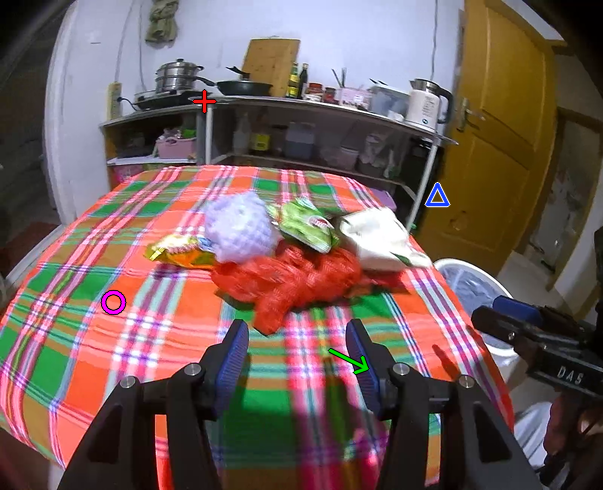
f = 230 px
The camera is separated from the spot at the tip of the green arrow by eight centimetres.
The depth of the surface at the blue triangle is one hundred two centimetres.
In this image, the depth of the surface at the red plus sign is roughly seventy-eight centimetres.
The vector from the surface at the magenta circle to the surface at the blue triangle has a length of one hundred thirty centimetres.
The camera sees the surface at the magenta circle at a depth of seventeen centimetres.
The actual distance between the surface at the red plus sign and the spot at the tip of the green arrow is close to one hundred thirteen centimetres.
